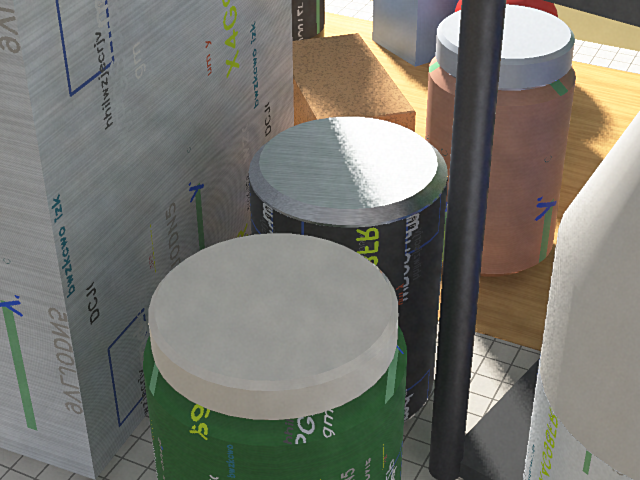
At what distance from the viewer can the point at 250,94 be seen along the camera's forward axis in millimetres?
489

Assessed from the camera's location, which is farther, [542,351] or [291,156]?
[291,156]

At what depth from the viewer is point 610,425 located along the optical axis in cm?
23.4

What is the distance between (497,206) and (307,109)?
14.7 centimetres

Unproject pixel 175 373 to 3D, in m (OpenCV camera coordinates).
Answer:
(-0.042, 0.038, 0.327)

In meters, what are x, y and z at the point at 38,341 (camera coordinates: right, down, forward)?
(-0.100, 0.036, 0.403)

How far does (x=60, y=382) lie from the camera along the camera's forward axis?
411 mm

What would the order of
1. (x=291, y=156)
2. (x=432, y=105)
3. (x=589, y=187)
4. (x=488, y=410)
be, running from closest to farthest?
(x=589, y=187)
(x=291, y=156)
(x=488, y=410)
(x=432, y=105)

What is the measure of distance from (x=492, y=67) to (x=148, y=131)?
138 millimetres

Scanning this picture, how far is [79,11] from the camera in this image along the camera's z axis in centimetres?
35.5

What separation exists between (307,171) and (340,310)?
0.285 ft

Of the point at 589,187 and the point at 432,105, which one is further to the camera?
the point at 432,105

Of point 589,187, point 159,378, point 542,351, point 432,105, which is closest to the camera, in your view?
point 589,187

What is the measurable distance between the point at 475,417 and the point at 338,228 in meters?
0.12

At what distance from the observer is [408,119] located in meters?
0.61

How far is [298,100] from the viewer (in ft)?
2.08

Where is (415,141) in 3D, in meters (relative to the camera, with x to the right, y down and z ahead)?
(0.036, -0.037, 0.430)

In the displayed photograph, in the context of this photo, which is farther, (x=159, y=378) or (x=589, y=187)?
(x=159, y=378)

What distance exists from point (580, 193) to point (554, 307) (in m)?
0.03

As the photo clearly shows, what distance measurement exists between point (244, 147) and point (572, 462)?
0.908 ft

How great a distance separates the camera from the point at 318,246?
368mm

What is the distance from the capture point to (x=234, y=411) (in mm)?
321

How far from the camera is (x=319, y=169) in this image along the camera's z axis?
41.4 cm
